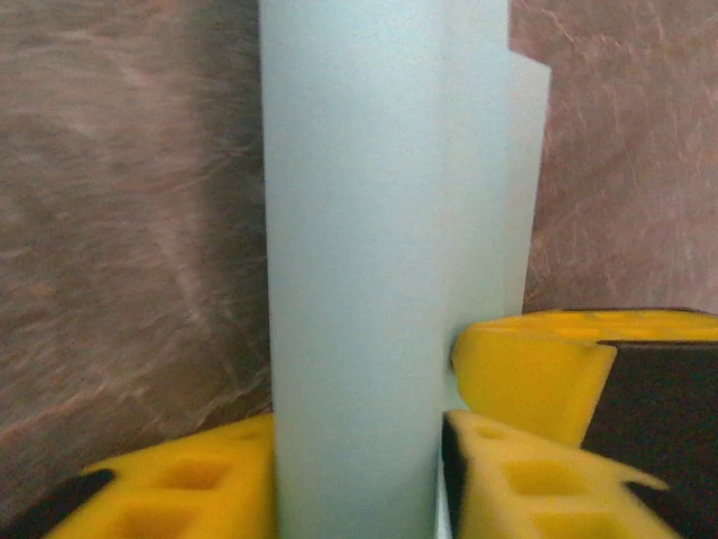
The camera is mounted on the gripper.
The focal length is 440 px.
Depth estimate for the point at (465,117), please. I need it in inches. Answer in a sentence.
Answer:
The range from the camera to the point at (465,117) is 4.2 in.
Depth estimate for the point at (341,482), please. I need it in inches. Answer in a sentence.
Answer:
The range from the camera to the point at (341,482) is 2.7 in.
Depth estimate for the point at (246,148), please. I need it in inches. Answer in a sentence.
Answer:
The range from the camera to the point at (246,148) is 3.2 in.
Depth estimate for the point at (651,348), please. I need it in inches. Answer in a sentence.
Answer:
The range from the camera to the point at (651,348) is 3.2 in.
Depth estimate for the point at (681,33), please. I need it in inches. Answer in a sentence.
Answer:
The range from the camera to the point at (681,33) is 6.4 in.
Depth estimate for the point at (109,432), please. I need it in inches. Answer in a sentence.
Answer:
The range from the camera to the point at (109,432) is 2.9 in.
